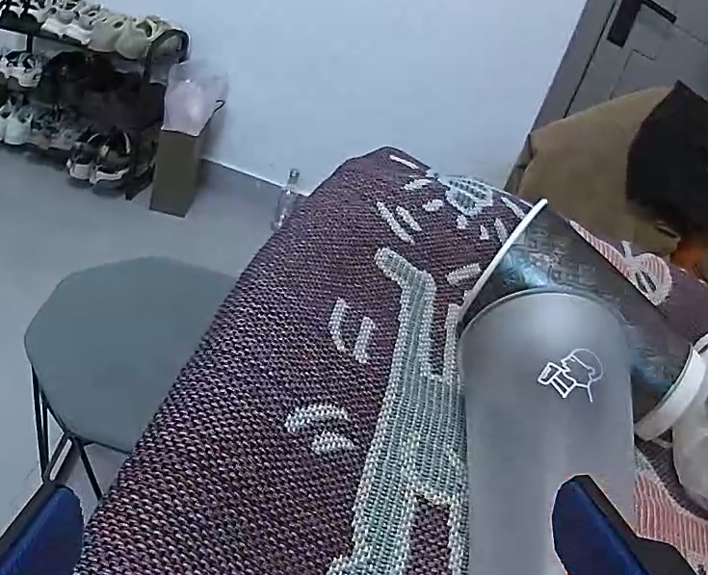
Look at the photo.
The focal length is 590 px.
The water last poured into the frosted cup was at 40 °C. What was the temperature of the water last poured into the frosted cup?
40 °C
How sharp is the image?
Somewhat soft, with fine detail smeared
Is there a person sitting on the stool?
No, it's empty.
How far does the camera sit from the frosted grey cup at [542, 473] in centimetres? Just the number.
19.4
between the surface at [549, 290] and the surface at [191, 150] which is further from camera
surface at [191, 150]
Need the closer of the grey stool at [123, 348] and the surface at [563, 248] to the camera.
surface at [563, 248]
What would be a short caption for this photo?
Cups on a patterned woven cloth near a shoe rack
